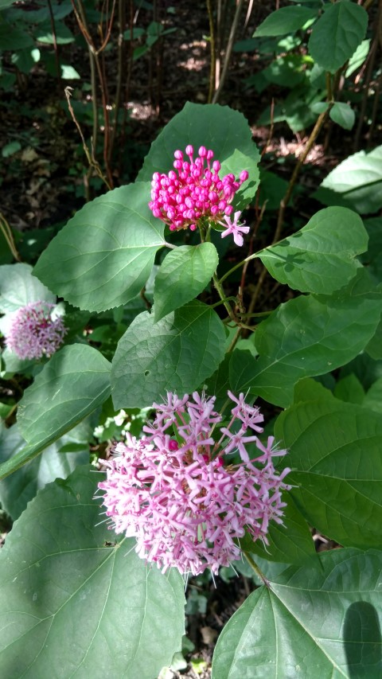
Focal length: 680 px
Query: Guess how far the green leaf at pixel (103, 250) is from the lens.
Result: 465 millimeters
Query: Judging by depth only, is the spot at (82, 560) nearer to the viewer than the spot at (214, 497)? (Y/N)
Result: N
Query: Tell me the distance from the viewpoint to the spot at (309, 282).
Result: 422 millimeters
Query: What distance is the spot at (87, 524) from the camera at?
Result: 461 millimeters
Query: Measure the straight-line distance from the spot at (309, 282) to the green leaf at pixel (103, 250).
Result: 141 millimeters
